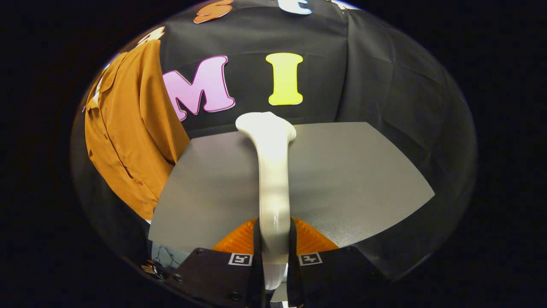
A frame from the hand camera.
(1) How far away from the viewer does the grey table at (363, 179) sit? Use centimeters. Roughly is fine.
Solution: 20 centimetres.
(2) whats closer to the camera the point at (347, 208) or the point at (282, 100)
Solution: The point at (347, 208).
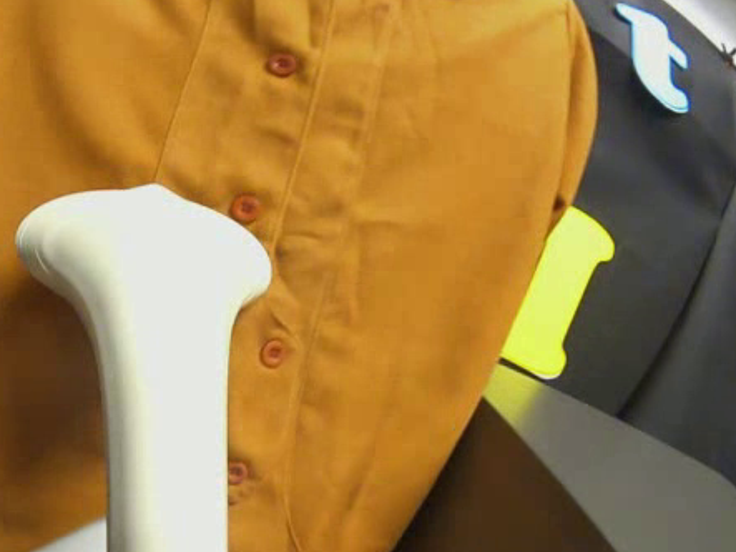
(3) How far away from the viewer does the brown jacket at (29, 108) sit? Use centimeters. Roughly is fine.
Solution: 23 centimetres.
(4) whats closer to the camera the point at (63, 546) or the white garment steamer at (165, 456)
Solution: The white garment steamer at (165, 456).
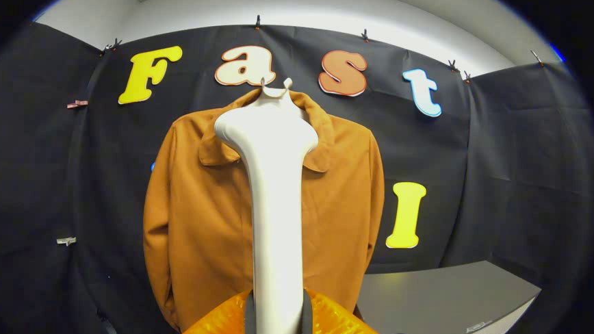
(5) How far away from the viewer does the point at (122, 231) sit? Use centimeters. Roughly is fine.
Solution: 66 centimetres.
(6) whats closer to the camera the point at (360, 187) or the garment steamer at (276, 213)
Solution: The garment steamer at (276, 213).
